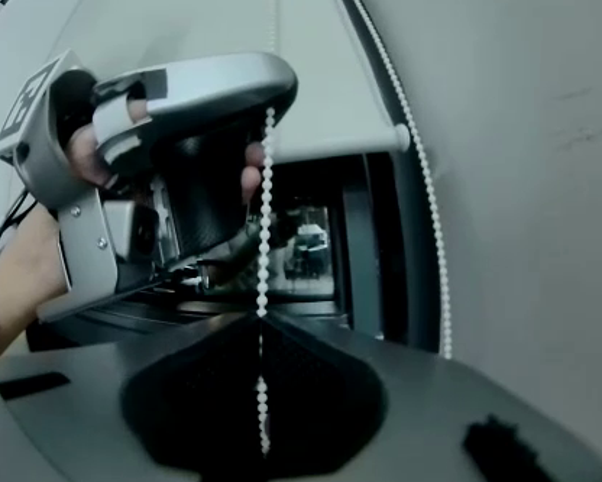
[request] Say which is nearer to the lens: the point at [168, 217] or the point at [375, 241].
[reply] the point at [168, 217]
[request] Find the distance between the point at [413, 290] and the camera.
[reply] 20.8cm
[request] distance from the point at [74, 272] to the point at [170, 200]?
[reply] 6.6cm
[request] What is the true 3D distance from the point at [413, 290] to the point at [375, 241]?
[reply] 6.6cm
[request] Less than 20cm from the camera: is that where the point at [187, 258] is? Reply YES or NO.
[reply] YES
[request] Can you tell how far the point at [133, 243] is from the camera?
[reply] 8.1cm
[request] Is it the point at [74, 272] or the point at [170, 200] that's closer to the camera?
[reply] the point at [74, 272]
